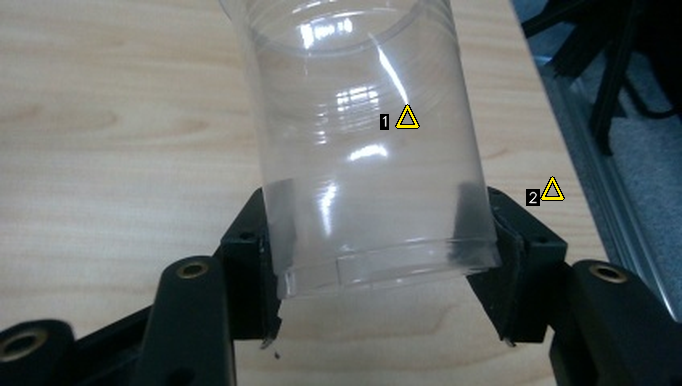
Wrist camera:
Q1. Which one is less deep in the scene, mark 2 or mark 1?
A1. mark 1

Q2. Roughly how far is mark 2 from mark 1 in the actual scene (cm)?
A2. 17.4 centimeters

